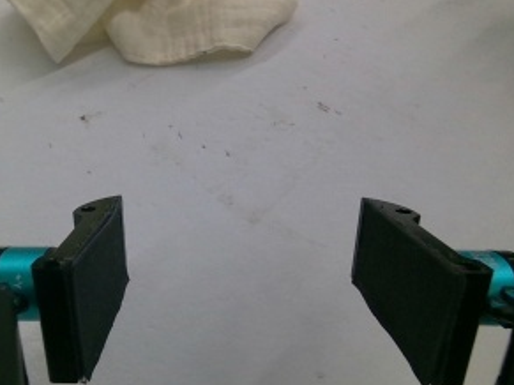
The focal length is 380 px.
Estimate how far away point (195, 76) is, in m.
0.255
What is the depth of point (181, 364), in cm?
14.5
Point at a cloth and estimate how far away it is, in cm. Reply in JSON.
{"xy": [165, 27], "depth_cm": 26.5}
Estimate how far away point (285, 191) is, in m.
0.198
